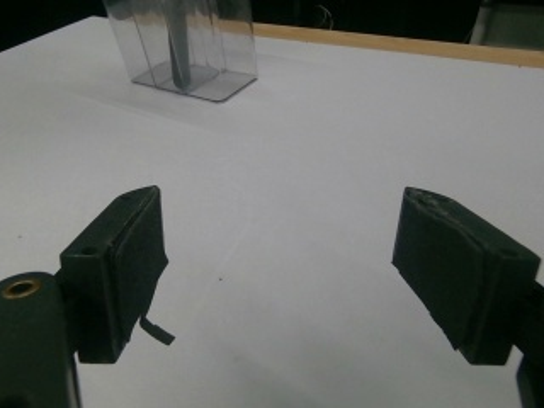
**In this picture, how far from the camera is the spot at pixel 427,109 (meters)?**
0.282m

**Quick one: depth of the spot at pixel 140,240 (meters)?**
0.082m

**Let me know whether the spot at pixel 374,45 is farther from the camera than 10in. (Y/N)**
Y

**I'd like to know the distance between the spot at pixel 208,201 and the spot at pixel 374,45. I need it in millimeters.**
323mm

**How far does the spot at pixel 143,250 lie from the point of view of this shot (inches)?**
3.3in

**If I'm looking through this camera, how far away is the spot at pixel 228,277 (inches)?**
7.1in

